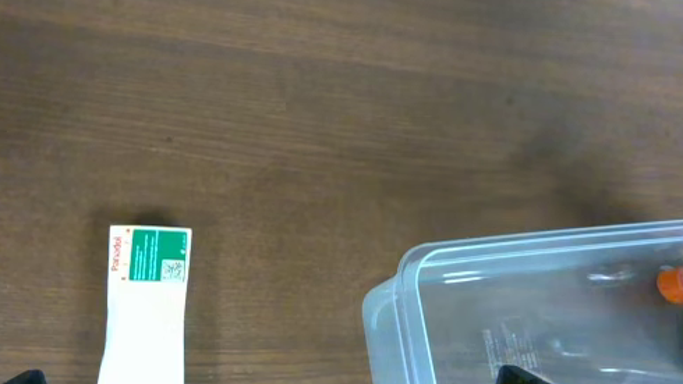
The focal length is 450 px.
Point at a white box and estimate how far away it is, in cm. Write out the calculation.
Location: (145, 324)
Endpoints: (107, 326), (185, 330)
Apparent size = √((185 − 107)² + (330 − 326)²) = 78 px
True size ≈ 4.6 cm
Distance from the camera = focal length × true size ÷ apparent size = 450 × 4.6 ÷ 78 = 26.5 cm
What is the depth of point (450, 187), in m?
0.366
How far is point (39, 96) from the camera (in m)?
0.333
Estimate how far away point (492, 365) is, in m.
0.328
